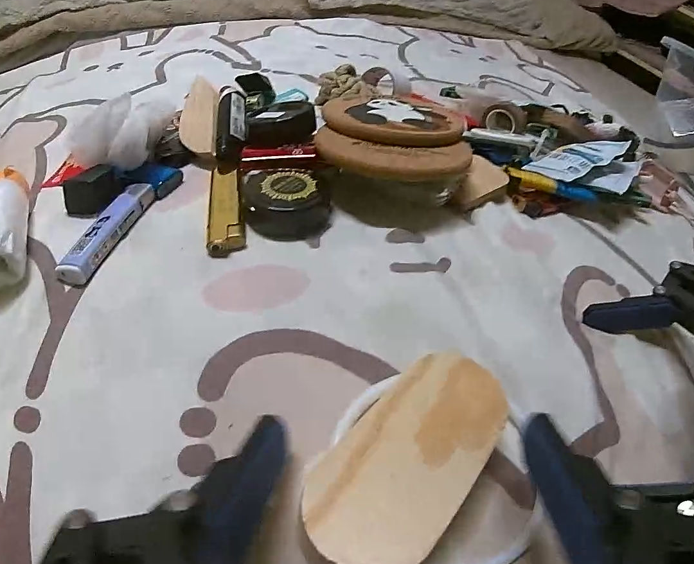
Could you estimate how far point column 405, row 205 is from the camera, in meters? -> Its depth is about 0.235 m.
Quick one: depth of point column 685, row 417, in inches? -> 5.5 in.
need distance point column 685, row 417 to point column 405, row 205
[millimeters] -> Close to 204 mm.
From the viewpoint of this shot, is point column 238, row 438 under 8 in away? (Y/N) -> Y.
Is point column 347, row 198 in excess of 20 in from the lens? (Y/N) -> N.
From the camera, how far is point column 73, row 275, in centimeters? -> It's 16.2 cm away.
